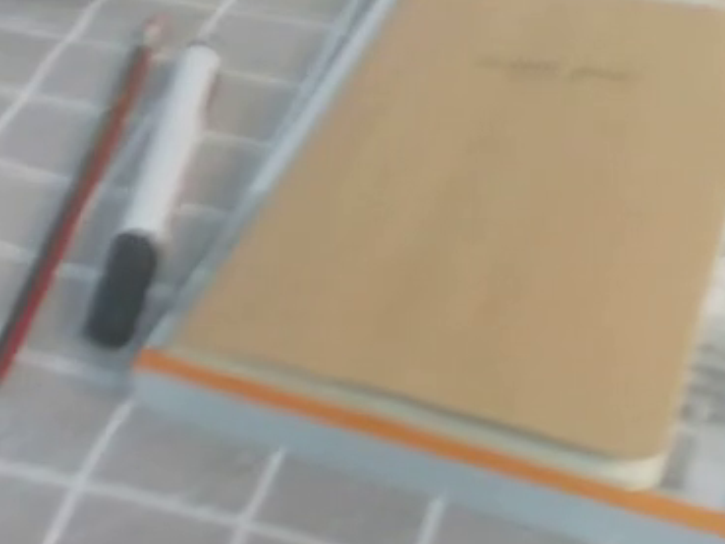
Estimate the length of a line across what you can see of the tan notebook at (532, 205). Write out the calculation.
Actual span ≈ 13.5 cm
Edges: (307, 142), (713, 257)
Span in pixels = √((713 − 307)² + (257 − 142)²) = 422 px
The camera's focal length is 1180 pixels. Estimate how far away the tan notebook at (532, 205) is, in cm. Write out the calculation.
Depth = focal length × actual span ÷ span in pixels = 1180 × 13.5 ÷ 422 = 37.7 cm
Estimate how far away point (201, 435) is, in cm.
34.0
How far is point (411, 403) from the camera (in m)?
0.319
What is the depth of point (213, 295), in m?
0.345
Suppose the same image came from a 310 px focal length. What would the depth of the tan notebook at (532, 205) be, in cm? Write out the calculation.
Depth = focal length × actual span ÷ span in pixels = 310 × 13.5 ÷ 422 = 9.9 cm
